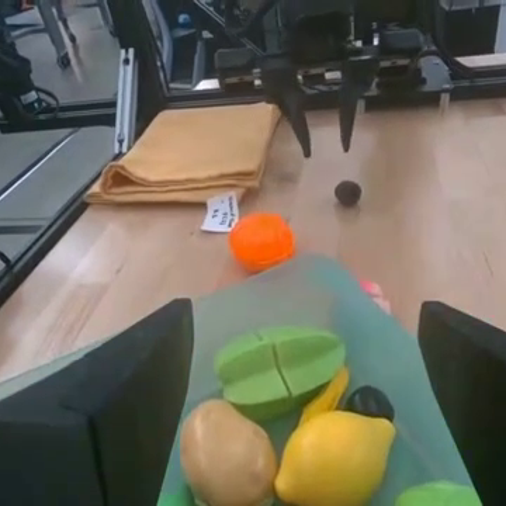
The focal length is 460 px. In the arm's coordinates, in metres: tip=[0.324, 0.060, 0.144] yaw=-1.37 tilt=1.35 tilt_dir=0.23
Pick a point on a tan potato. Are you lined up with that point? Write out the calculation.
Tan potato: at (228, 456)
Spot straight below the gripper: below the picture
Gap right in the picture ~ -0.047 m
Gap up in the picture ~ 0.042 m
Picture right, in the arm's axes = (cos(yaw), sin(yaw)) = (cos(-1.37), sin(-1.37)) = (0.199, -0.980)
Picture up, in the arm's axes = (-sin(yaw), cos(yaw)) = (0.980, 0.199)
Move = gap right * picture right + gap up * picture up = -0.047 * (0.199, -0.980) + 0.042 * (0.980, 0.199) = (0.032, 0.054) m
Target = tip + move = (0.324, 0.060) + (0.032, 0.054) = (0.356, 0.114) m
Length of the move = sqrt(0.032**2 + 0.054**2) = 0.063 m
Lined up (within 0.02 m)? 0.063 >= 0.02, so no
